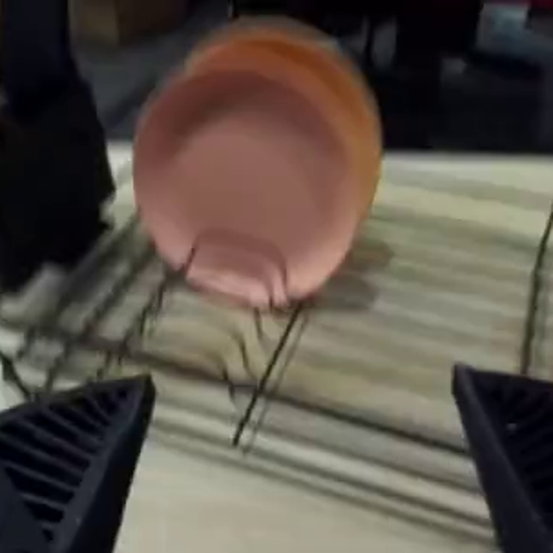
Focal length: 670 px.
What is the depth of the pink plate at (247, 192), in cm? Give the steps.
Real size ≈ 16.8 cm
Edges: (247, 72), (247, 303)
Size in pixels = 303 - 72 = 231 px
Distance = focal length × real size / size in pixels = 670 × 16.8 / 231 = 48.7 cm
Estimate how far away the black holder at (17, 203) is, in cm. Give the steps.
Real size ≈ 10.8 cm
Edges: (1, 125), (62, 265)
Size in pixels = √((62 - 1)² + (265 - 125)²) = 153 px
Distance = focal length × real size / size in pixels = 670 × 10.8 / 153 = 47.3 cm
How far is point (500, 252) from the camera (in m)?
0.573
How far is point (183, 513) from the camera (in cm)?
39.9
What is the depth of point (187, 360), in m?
0.485
